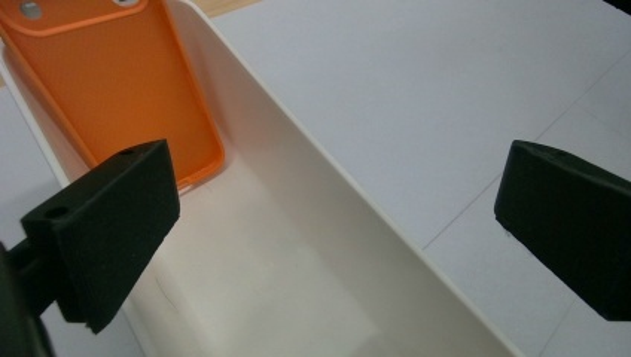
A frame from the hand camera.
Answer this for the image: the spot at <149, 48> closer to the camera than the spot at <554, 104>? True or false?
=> true
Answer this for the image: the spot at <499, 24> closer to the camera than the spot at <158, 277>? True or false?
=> false
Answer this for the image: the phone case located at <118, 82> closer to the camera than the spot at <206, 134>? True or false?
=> true
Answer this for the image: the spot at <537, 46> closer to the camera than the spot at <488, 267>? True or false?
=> false
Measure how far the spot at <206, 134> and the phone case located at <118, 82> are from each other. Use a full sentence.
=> The segment joining the spot at <206, 134> and the phone case located at <118, 82> has a length of 60 millimeters.
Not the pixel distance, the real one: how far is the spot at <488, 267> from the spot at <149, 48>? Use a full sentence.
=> The estimated distance from the spot at <149, 48> to the spot at <488, 267> is 261 millimeters.
